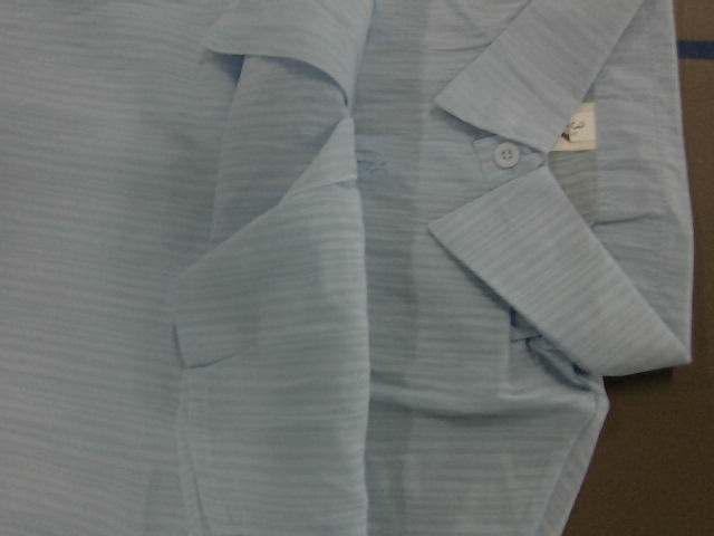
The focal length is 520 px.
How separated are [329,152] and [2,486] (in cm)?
21.7

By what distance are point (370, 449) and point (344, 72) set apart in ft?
0.59

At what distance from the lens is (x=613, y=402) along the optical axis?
0.23 m

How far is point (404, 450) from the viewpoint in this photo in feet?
0.75

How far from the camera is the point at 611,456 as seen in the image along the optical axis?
0.22m

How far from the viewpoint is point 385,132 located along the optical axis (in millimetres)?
258

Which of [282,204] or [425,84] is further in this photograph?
[425,84]

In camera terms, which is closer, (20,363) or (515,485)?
(515,485)

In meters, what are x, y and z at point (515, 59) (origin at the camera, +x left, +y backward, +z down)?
(-0.079, -0.257, -0.103)

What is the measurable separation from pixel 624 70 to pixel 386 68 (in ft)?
0.38

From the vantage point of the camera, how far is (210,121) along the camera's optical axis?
0.27 metres

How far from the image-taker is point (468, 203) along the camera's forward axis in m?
0.25

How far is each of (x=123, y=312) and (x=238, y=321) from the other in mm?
59

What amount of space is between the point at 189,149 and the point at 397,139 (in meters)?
0.11

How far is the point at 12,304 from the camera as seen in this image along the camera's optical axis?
0.25m

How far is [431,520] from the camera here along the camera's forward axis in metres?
0.22

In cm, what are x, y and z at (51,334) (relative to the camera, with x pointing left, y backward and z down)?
(14.9, -25.0, 3.3)

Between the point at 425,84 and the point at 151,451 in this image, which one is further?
the point at 425,84

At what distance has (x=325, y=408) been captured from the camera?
231mm

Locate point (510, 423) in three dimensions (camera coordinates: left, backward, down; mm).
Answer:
(-67, -226, 69)

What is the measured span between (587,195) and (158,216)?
209 millimetres
